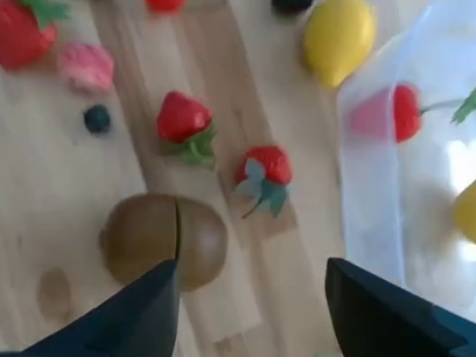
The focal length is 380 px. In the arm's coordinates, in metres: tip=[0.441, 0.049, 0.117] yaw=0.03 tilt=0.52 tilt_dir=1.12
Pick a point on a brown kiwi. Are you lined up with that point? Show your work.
Brown kiwi: pixel (162, 243)
Spot straight below the gripper: (199, 260)
Error right in the picture: about -0.019 m
Error up in the picture: about 0.009 m
Picture right, in the arm's axes = (cos(yaw), sin(yaw)) = (cos(0.03), sin(0.03)) = (1.000, 0.030)
Picture up, in the arm's axes = (-sin(yaw), cos(yaw)) = (-0.030, 1.000)
Move = error right * picture right + error up * picture up = -0.019 * (1.000, 0.030) + 0.009 * (-0.030, 1.000) = (-0.019, 0.008) m
New position = tip + move = (0.441, 0.049) + (-0.019, 0.008) = (0.422, 0.057) m
Distance to move = sqrt((-0.019)^2 + 0.008^2) = 0.021 m
Lined up (within 0.02 m)? 0.021 >= 0.02, so no
